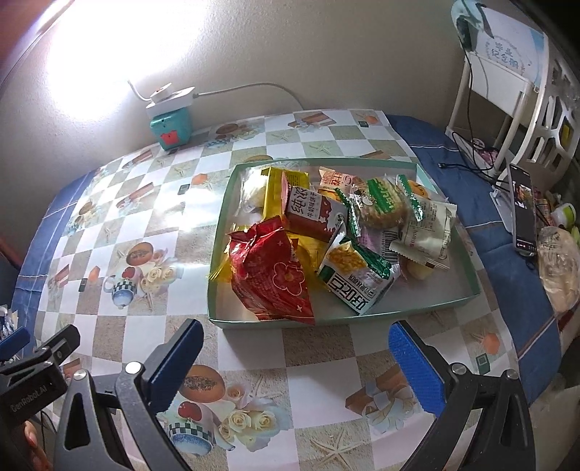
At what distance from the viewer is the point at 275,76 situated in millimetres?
375

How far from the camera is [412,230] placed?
19.1 centimetres

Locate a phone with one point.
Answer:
(524, 210)

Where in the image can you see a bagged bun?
(558, 268)

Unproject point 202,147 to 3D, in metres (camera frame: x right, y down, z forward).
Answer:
(-0.189, -0.225, 0.398)

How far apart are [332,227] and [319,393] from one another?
15.3cm

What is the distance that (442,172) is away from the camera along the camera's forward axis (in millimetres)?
333

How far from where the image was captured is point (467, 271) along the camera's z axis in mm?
207

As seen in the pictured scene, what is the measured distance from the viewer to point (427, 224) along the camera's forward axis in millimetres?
189

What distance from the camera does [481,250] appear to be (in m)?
0.241

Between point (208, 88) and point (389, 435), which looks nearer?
point (389, 435)

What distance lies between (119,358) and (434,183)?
525 mm

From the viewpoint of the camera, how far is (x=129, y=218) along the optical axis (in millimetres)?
302

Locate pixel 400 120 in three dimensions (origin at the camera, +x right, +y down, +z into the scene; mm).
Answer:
(274, -348, 449)

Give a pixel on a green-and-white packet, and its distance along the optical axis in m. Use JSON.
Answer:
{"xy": [357, 279], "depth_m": 0.189}

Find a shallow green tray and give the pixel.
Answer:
(458, 299)

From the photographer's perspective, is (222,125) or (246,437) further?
(222,125)

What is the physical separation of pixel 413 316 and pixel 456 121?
0.611m

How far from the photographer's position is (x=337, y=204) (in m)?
0.212

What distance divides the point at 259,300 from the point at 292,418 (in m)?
0.112

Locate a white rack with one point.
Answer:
[508,101]

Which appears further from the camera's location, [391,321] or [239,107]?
[239,107]

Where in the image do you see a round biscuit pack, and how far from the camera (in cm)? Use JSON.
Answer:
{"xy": [386, 205], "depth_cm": 18.8}
